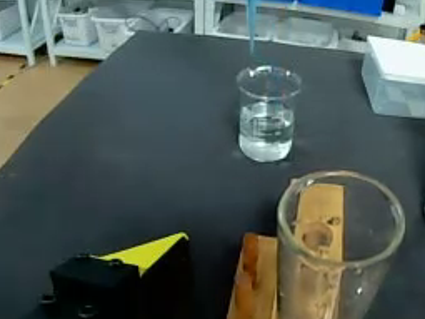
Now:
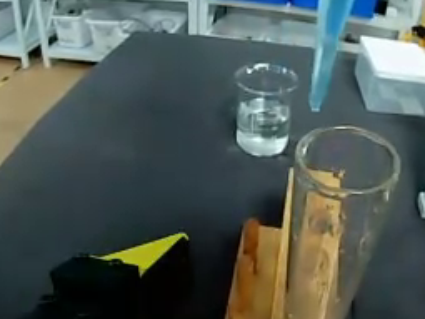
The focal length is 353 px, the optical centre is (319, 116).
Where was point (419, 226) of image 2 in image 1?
[423, 233]
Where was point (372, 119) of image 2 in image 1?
[379, 123]
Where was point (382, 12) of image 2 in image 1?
[390, 10]
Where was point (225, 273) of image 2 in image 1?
[225, 284]
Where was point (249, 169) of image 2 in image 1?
[250, 173]
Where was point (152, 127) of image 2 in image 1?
[153, 131]
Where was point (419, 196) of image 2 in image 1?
out of view
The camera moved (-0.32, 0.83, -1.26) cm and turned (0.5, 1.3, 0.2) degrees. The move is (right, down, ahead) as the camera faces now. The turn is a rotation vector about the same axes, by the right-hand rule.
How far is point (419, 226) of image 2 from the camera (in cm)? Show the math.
Match in image 1: (423, 233)
Lens distortion: too large to triangulate
Depth ≈ 32.5 cm
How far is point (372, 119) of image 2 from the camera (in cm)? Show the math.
Match in image 1: (379, 123)
Lens distortion: small
Without the rotation = (379, 123) rotated by (-0.5, -1.3, -0.2) degrees = (371, 126)
Shift in y = 126 - 119 = 7 px, too small to triangulate
Depth ≈ 47.8 cm
